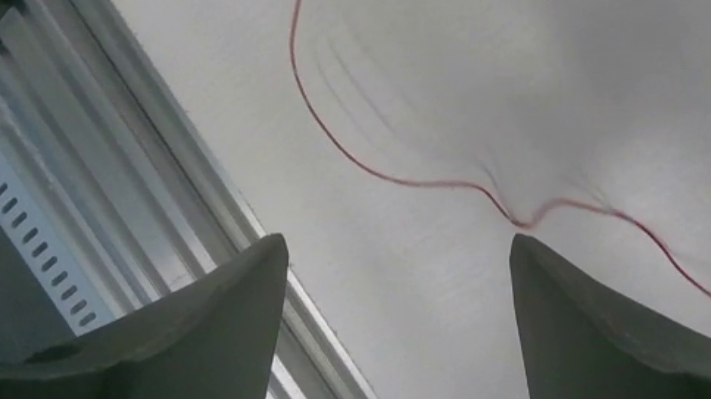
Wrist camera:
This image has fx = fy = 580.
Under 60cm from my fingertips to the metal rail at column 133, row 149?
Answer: yes
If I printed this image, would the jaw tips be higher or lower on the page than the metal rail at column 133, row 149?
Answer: lower
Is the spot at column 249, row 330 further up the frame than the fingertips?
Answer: no
